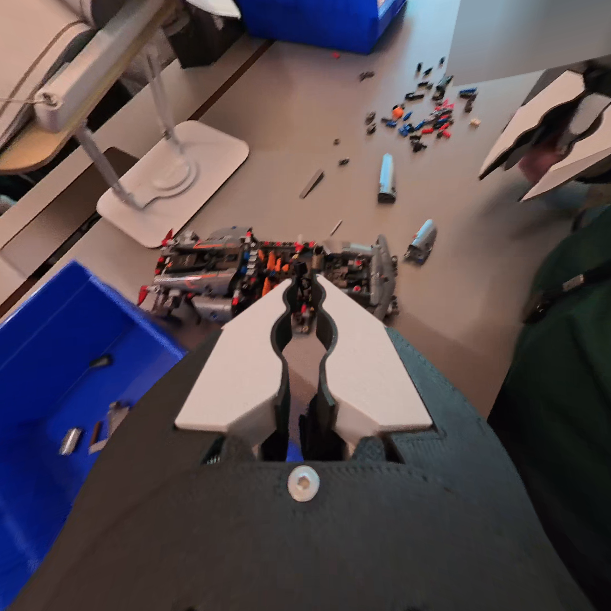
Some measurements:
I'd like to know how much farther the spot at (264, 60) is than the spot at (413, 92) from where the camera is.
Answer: ~3.3 in
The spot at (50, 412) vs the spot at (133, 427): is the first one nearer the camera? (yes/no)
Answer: No
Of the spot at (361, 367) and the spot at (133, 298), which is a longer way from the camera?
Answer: The spot at (133, 298)
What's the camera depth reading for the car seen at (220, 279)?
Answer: ~10.5 in
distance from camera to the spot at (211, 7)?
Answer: ~11.8 in
